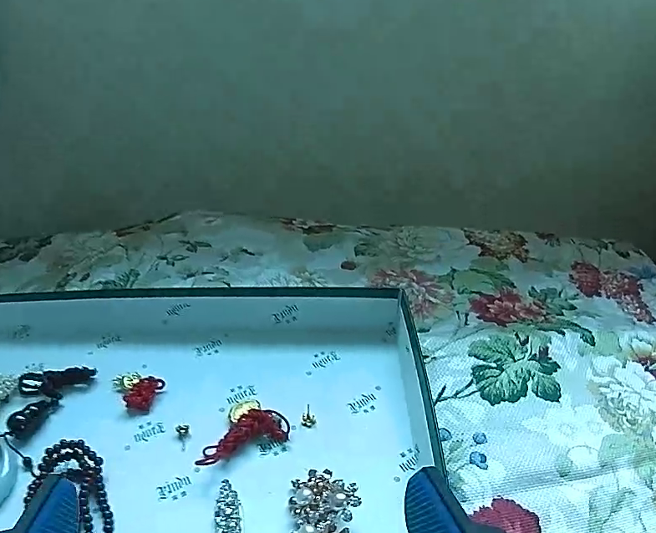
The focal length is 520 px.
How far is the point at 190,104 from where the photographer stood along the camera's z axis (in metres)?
0.510

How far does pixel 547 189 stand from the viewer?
1.941 feet

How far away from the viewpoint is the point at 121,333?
1.118 feet

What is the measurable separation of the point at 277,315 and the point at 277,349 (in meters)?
0.023

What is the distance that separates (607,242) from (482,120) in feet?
0.639

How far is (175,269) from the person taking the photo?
1.368ft

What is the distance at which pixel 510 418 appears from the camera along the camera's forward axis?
295 millimetres

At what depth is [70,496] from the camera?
0.099m

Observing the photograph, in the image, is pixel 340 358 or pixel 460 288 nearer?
pixel 340 358

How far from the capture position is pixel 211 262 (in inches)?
16.78

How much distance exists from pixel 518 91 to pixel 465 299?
0.877 ft

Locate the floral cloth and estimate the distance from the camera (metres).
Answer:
[638,424], 0.290 metres

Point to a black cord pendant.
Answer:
(49,395)

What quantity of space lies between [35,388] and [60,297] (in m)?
0.071

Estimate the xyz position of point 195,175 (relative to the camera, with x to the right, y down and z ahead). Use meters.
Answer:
(-0.143, -0.103, 0.551)

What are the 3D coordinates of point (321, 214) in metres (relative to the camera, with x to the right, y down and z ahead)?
(-0.007, -0.060, 0.590)

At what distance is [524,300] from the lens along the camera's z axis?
430 millimetres

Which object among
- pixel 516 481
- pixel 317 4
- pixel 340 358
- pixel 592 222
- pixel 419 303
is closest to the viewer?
pixel 516 481

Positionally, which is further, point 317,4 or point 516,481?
point 317,4
